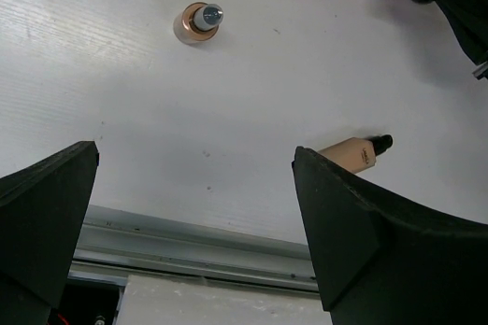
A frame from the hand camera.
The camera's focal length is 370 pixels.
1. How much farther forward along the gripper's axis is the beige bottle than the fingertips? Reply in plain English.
Ignoring sideways offset, the beige bottle is ahead of the fingertips along the gripper's pointing direction by 152 mm.
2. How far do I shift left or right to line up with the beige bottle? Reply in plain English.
The left-right offset of the beige bottle with respect to the end effector is 178 mm right.
